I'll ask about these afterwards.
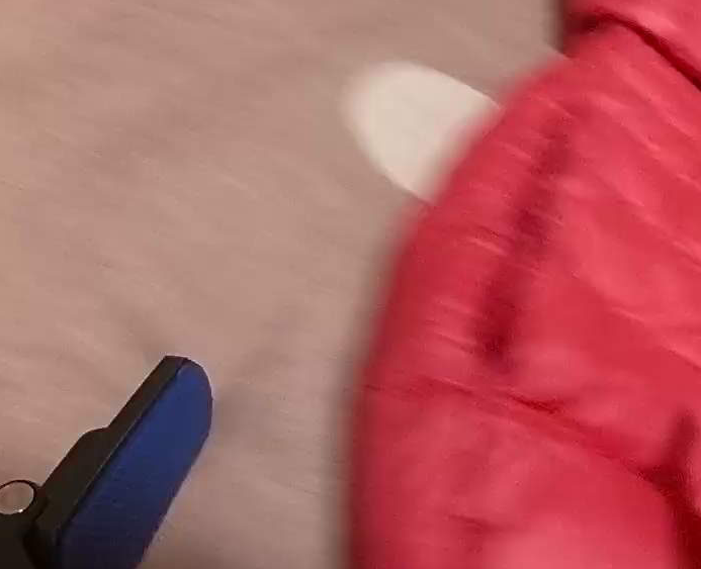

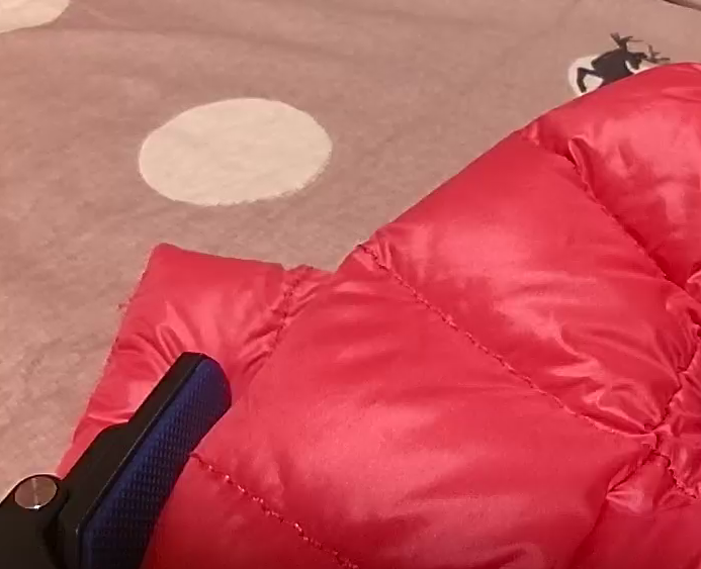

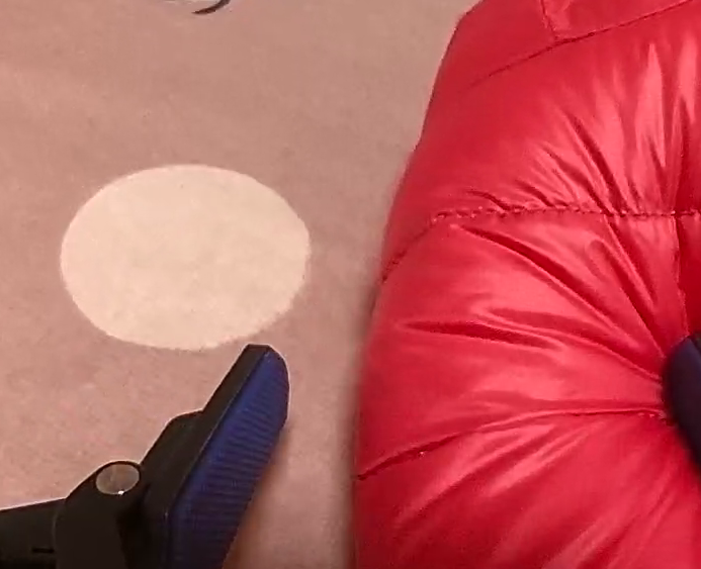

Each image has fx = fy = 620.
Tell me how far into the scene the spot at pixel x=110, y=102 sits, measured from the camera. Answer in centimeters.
18.7
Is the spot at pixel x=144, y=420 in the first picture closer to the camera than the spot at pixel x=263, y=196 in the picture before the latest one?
Yes.
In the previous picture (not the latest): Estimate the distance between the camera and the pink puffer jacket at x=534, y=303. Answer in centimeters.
10.8
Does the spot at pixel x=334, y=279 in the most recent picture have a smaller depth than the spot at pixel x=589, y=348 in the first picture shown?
No.
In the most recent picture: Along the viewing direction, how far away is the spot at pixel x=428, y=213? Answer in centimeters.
12.1
